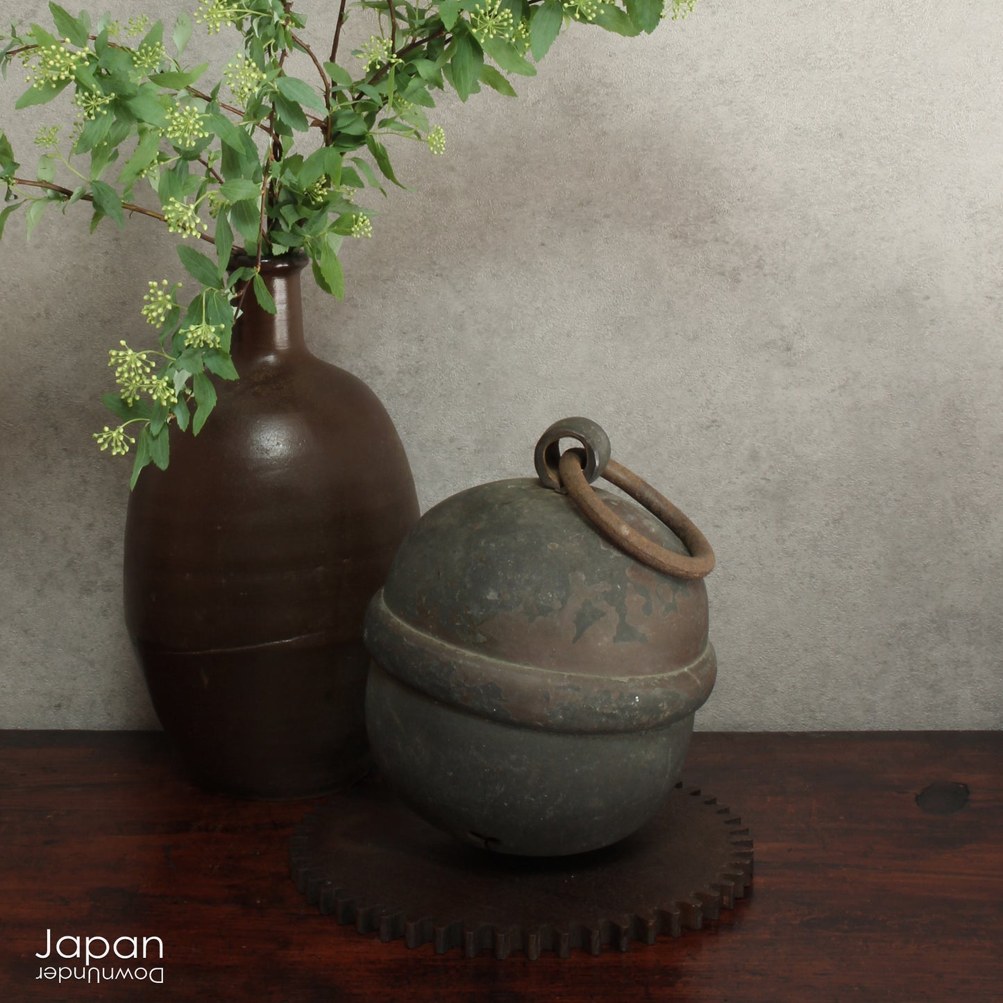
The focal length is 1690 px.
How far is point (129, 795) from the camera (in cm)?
108.0
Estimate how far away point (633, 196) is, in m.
1.154
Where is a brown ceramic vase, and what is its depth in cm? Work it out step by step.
Pixel: (268, 565)
Endpoints: (245, 793), (297, 259)
Size in the image = sqrt((297 - 245)^2 + (793 - 259)^2) = 537 px
Real size: about 32.7 cm
Distance from the camera = focal length * real size / size in the image = 1690 * 32.7 / 537 = 102.9 cm
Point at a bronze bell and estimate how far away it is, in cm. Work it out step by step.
Pixel: (543, 656)
Endpoints: (489, 849), (603, 433)
Size in the image = sqrt((603 - 489)^2 + (849 - 433)^2) = 431 px
Real size: about 23.0 cm
Distance from the camera = focal length * real size / size in the image = 1690 * 23.0 / 431 = 90.2 cm
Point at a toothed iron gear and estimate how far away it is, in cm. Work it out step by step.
Pixel: (518, 890)
Endpoints: (294, 874), (752, 879)
Size in the image = sqrt((752 - 294)^2 + (879 - 874)^2) = 458 px
Real size: about 25.6 cm
Distance from the camera = focal length * real size / size in the image = 1690 * 25.6 / 458 = 94.5 cm
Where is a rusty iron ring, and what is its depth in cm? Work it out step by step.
Pixel: (629, 534)
Endpoints: (561, 461), (709, 572)
Size in the image = sqrt((709 - 561)^2 + (572 - 461)^2) = 185 px
Real size: about 10.1 cm
Distance from the camera = focal length * real size / size in the image = 1690 * 10.1 / 185 = 92.3 cm
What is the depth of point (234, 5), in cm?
90.7
